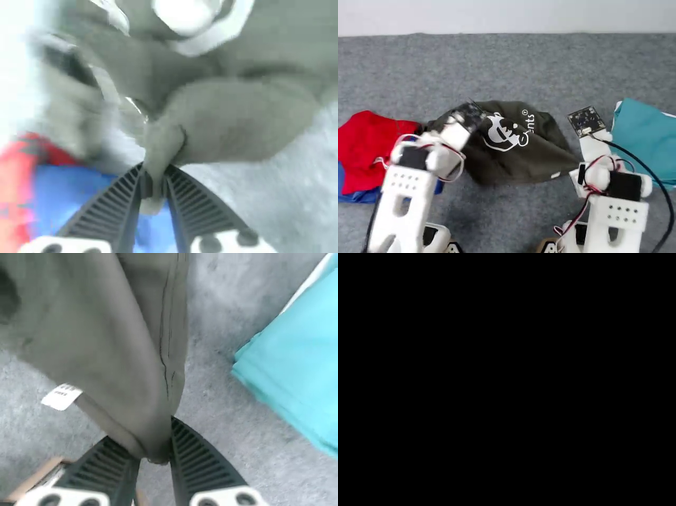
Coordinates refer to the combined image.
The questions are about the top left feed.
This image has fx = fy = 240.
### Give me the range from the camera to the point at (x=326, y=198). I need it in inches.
about 7.4 inches

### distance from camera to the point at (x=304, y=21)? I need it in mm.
about 153 millimetres

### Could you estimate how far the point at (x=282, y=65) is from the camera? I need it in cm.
about 15.9 centimetres

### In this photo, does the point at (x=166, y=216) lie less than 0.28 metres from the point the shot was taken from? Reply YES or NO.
YES

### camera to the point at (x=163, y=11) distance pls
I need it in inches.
about 7.4 inches

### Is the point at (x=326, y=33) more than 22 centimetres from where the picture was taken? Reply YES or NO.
NO

